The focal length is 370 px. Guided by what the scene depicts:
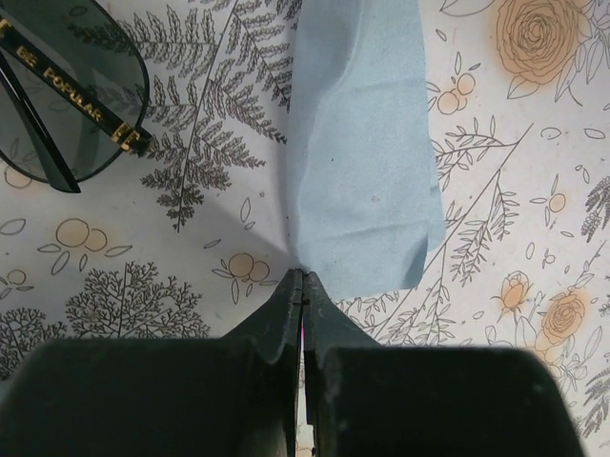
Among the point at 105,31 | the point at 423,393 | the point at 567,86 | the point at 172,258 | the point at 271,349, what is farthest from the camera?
the point at 567,86

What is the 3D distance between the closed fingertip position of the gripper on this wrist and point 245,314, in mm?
27

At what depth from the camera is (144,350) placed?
3.3 cm

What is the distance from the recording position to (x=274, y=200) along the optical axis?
14.3 centimetres

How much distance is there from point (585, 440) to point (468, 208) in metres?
0.180

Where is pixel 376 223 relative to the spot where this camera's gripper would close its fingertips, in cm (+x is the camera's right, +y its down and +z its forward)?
(3.0, -2.3, 0.3)

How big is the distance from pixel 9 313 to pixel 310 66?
13.8cm

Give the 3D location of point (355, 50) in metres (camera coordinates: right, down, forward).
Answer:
(0.017, -0.065, 0.133)

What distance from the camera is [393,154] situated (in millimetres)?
146

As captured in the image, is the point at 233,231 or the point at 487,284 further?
the point at 487,284

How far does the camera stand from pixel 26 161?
0.120m

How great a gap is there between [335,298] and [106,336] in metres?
0.091

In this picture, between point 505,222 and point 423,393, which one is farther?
point 505,222

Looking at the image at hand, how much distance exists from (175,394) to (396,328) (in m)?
0.153

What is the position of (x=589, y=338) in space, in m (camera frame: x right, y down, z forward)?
(0.157, 0.059, 0.204)

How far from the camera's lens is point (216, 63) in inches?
4.96

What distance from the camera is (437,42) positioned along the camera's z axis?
14.2 centimetres

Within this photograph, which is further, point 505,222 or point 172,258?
point 505,222

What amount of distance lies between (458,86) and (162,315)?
149mm

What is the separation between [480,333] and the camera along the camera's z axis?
0.604 ft

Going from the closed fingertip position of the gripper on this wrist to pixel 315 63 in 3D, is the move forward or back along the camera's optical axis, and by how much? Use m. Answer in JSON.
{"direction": "back", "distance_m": 0.018}

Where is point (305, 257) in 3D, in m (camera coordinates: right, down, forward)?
(0.000, 0.010, 0.150)

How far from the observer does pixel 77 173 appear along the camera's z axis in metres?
0.121

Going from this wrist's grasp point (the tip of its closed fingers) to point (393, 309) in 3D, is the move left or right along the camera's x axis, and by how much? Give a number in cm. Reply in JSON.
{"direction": "right", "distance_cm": 4.1}

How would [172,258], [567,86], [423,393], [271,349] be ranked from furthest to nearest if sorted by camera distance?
1. [567,86]
2. [172,258]
3. [271,349]
4. [423,393]

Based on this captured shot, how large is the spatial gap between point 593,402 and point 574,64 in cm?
19.1

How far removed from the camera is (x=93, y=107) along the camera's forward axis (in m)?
0.098
